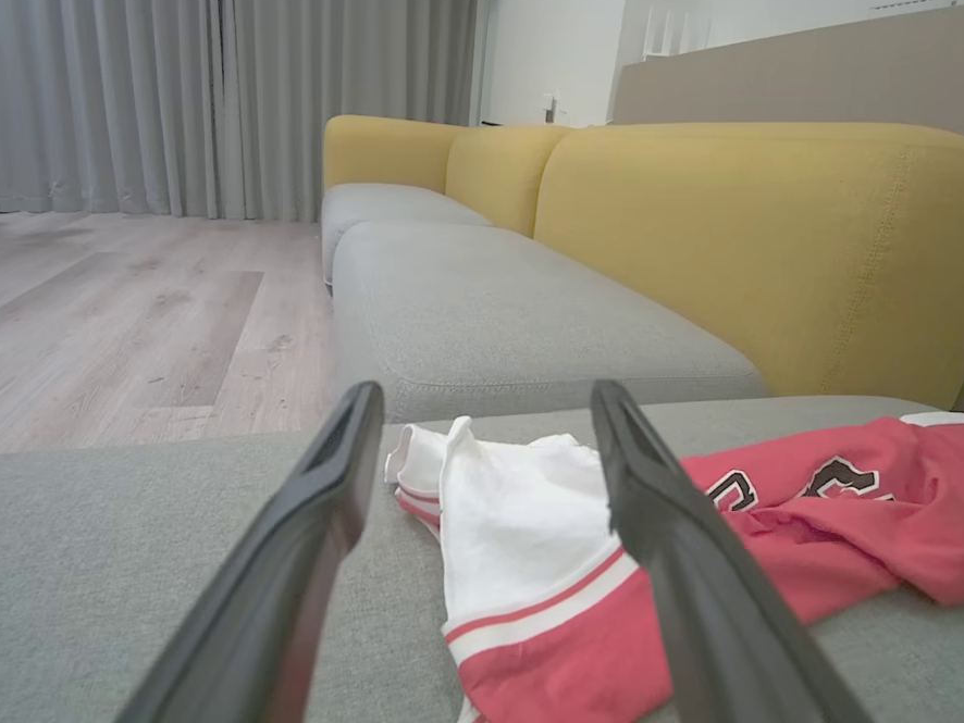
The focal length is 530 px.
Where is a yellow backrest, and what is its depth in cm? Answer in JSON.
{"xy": [818, 235], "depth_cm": 72.4}
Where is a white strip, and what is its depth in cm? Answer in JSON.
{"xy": [499, 634], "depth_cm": 21.0}
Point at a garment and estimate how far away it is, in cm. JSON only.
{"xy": [935, 501], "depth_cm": 29.9}
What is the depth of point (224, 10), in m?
2.87
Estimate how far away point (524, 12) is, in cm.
249.3
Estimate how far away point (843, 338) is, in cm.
71.0
